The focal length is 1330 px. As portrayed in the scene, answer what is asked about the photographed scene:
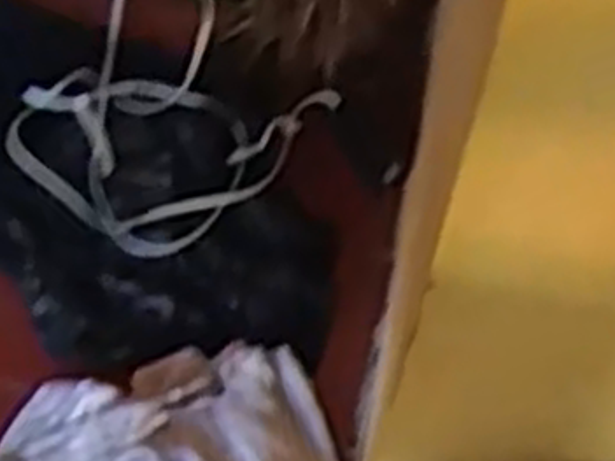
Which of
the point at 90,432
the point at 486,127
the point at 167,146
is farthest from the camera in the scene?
the point at 167,146

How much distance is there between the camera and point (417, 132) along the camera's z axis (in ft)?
4.11

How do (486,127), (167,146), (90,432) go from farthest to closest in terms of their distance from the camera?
(167,146) → (90,432) → (486,127)

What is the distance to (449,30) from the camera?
1.22m

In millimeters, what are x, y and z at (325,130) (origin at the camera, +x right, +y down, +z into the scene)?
(18, -100, 1339)

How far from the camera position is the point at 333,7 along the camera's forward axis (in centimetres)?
130.0

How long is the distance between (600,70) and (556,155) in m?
0.07

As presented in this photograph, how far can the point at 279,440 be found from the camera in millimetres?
1180

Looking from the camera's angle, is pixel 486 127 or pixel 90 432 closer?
pixel 486 127

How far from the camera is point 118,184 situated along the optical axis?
1310mm

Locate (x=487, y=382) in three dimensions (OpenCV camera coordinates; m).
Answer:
(0.131, 0.110, 0.965)

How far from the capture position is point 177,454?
45.00 inches

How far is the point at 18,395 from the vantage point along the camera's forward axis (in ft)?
3.93

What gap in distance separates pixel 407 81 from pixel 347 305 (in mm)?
226

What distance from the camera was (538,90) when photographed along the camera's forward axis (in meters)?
0.66

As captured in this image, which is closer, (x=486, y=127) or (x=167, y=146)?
(x=486, y=127)

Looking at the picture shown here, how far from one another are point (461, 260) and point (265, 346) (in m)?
0.44

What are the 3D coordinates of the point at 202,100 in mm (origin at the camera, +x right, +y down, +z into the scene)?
(-106, -131, 1342)

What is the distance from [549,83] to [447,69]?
575 mm

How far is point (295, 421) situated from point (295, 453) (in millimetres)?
36

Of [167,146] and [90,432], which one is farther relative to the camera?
[167,146]

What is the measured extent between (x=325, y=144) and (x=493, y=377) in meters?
0.44

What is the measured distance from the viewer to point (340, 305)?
130.5cm
